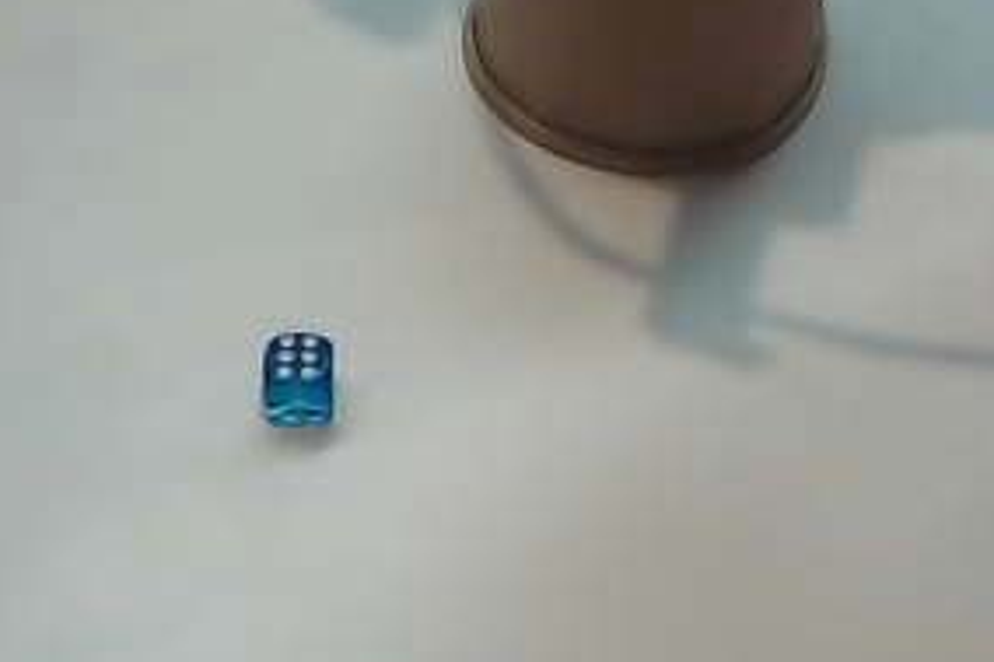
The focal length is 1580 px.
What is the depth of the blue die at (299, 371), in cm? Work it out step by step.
True size ≈ 1.5 cm
Edge pixels: (299, 334), (299, 425)
Apparent size = 425 - 334 = 91 px
Distance from the camera = focal length · true size / apparent size = 1580 · 1.5 / 91 = 26.0 cm
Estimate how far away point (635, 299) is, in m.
0.29
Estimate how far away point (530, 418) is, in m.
0.27
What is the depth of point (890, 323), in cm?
28.4
